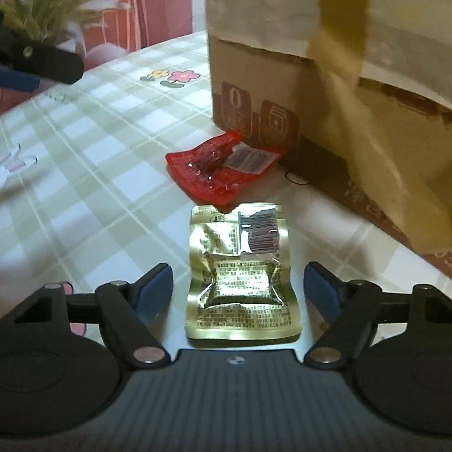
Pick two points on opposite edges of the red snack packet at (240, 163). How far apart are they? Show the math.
True size ≈ 7.6 cm
Edges: (179, 185), (280, 150)
Size in pixels = √((280 - 179)² + (185 - 150)²) = 107 px
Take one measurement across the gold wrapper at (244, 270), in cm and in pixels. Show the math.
True size ≈ 5.0 cm
Edges: (192, 272), (289, 270)
Size in pixels = √((289 - 192)² + (272 - 270)²) = 97 px
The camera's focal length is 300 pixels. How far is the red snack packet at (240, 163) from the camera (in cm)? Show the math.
Depth = focal length · true size / size in pixels = 300 · 7.6 / 107 = 21.3 cm
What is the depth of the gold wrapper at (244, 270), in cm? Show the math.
Depth = focal length · true size / size in pixels = 300 · 5.0 / 97 = 15.5 cm
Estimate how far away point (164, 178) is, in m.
0.222
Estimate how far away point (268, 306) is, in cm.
14.0
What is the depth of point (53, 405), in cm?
3.6
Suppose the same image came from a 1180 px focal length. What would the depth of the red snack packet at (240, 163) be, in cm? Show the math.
Depth = focal length · true size / size in pixels = 1180 · 7.6 / 107 = 83.8 cm
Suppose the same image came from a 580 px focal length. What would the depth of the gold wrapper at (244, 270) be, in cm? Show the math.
Depth = focal length · true size / size in pixels = 580 · 5.0 / 97 = 29.9 cm
